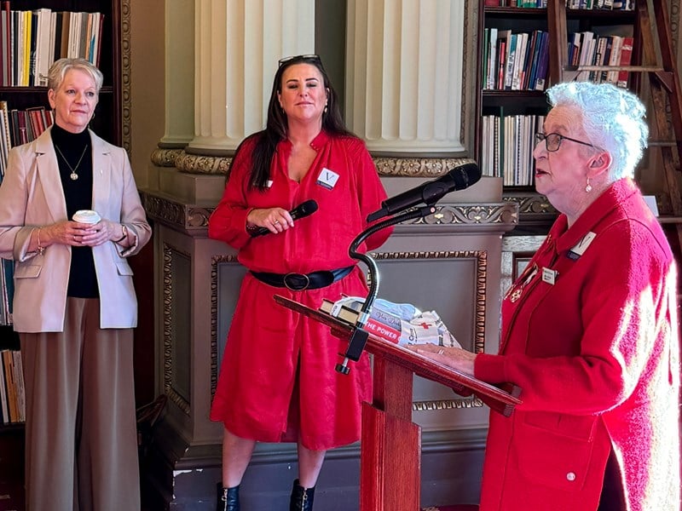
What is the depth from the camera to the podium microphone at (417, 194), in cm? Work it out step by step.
Opposite edges: (367, 222), (480, 169)
True size across the view ≈ 25.3 cm
Size in the image = sqrt((480 - 367)^2 + (222 - 169)^2) = 125 px
Focal length ≈ 930 px
Distance = focal length * true size / size in the image = 930 * 25.3 / 125 = 188.2 cm
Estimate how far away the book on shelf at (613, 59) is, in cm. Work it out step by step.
Opposite edges: (616, 36), (611, 82)
True size across the view ≈ 23.2 cm
Size in the image = sqrt((616 - 611)^2 + (82 - 36)^2) = 46 px
Distance = focal length * true size / size in the image = 930 * 23.2 / 46 = 469.0 cm
